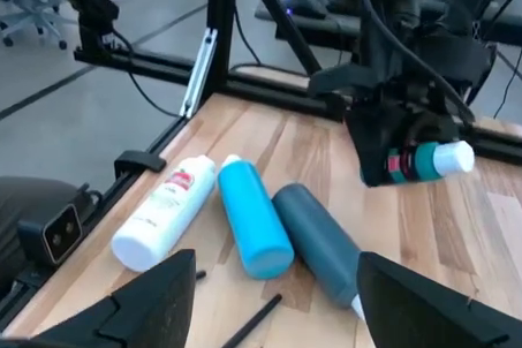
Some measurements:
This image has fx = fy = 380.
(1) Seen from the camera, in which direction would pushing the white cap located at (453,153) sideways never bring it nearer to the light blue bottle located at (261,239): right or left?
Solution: right
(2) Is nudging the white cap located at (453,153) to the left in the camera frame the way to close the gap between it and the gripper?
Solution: yes
